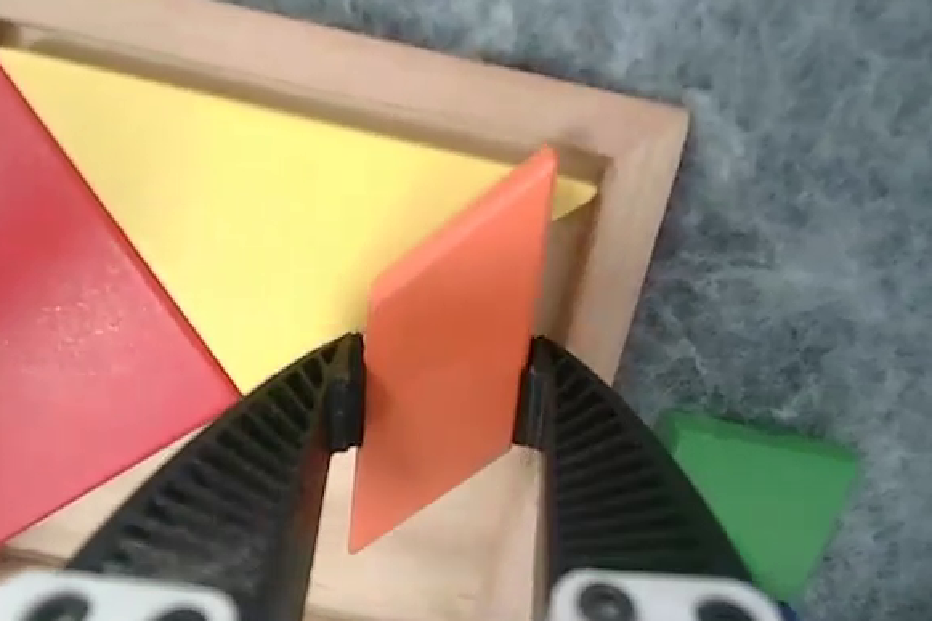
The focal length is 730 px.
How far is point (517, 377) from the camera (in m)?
0.117
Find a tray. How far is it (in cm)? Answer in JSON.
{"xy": [636, 225], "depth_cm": 12.0}
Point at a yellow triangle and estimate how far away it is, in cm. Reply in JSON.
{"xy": [259, 201], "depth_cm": 12.3}
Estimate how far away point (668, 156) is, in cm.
11.8
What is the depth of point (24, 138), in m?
0.122
